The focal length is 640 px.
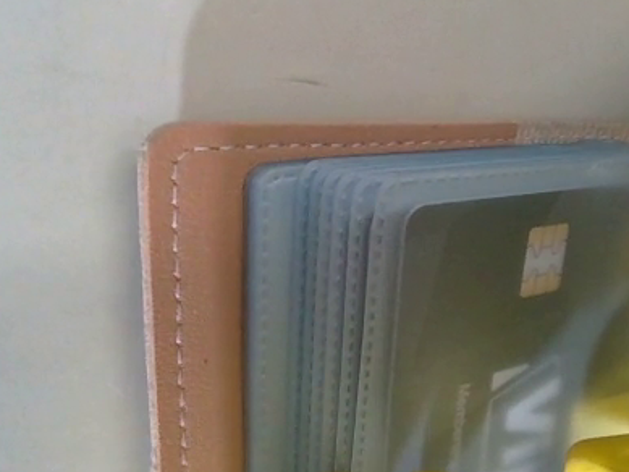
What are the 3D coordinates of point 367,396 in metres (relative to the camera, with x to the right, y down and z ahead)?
(0.007, 0.021, 0.083)

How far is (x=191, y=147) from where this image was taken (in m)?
0.076

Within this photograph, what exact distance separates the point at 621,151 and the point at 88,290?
0.278 feet

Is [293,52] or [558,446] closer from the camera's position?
[293,52]

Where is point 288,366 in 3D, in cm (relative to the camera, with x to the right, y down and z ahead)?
(-0.3, 1.8, 8.5)

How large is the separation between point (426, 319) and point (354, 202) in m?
0.019

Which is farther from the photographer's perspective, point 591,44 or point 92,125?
point 591,44

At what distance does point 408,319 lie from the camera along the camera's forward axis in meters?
0.082

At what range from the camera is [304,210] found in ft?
0.264

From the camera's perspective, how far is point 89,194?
0.247 feet

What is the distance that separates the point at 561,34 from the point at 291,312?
0.064 meters

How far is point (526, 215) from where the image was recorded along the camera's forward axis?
88mm

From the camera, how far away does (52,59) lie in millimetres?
70

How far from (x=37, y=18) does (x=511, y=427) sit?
3.38 inches

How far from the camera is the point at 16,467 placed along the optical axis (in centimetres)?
7.9

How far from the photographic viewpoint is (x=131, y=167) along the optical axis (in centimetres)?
7.7

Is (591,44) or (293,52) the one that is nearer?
(293,52)
